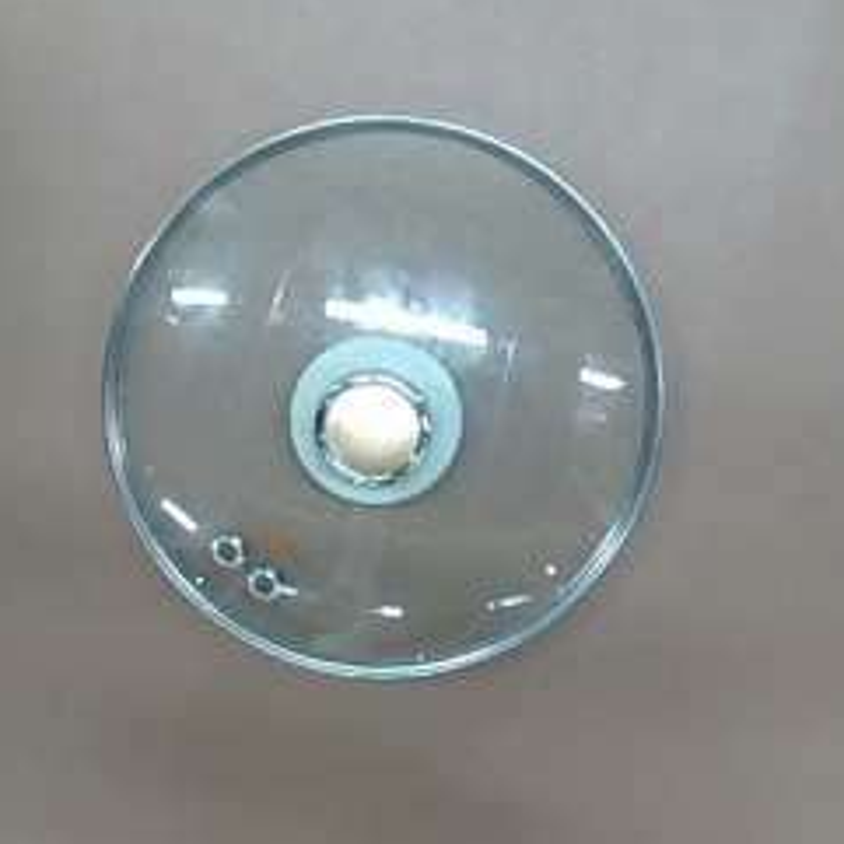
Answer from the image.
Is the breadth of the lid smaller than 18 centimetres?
no

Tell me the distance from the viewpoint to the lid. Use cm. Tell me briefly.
About 53.6 centimetres.

